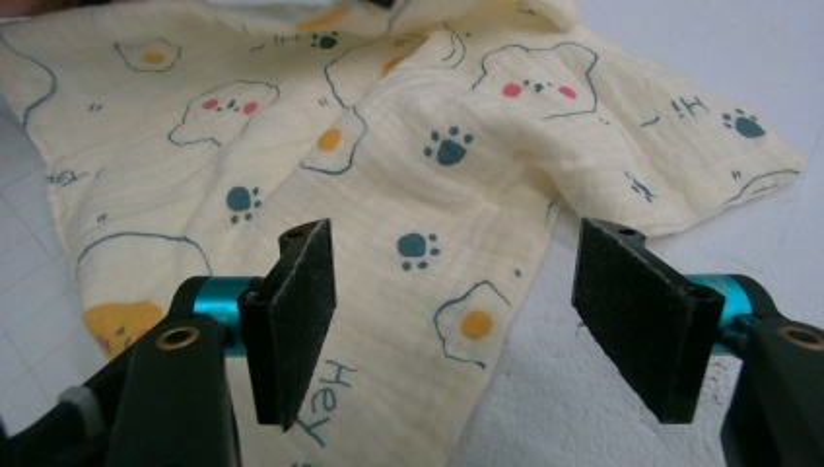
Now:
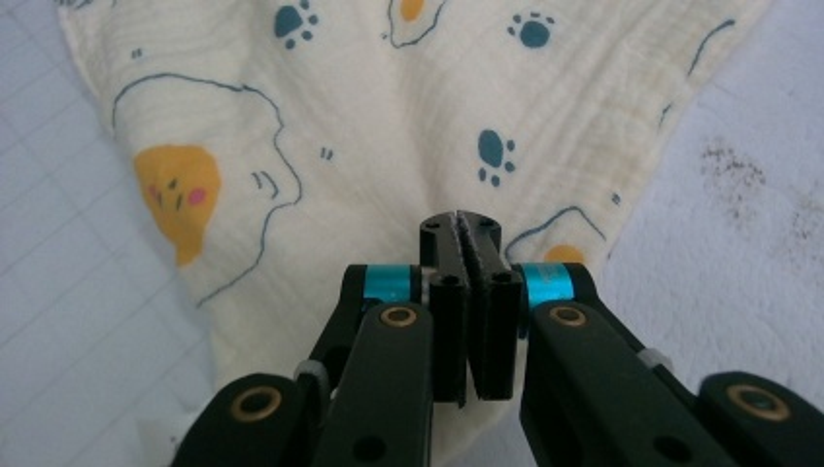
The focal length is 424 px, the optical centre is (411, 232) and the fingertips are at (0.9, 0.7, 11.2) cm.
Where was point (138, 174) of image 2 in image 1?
[88, 327]
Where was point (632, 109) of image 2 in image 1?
[526, 207]
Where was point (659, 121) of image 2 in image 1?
[545, 218]
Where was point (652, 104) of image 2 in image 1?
[541, 201]
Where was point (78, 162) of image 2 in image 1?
[36, 320]
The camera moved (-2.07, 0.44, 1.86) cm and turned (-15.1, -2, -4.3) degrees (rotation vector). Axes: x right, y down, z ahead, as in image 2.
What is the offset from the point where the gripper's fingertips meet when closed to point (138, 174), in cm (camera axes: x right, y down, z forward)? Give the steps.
Same point in image 1: (88, 327)
Lens distortion: small, but the parallax is too slight for a reliable depth
Depth ~ 12.9 cm
Right of the camera = (x - centre x) * depth / focal length = (138 - 411) * 12.9 / 424 = -8.3 cm
Down from the camera = (y - centre y) * depth / focal length = (174 - 232) * 12.9 / 424 = -1.8 cm
Offset = (right, down, depth) - fingertips = (-8.3, -1.8, 12.9) - (0.9, 0.7, 11.2) = (-9.2, -2.5, 1.7) cm
If I closed now, would that point be between the fingertips? no
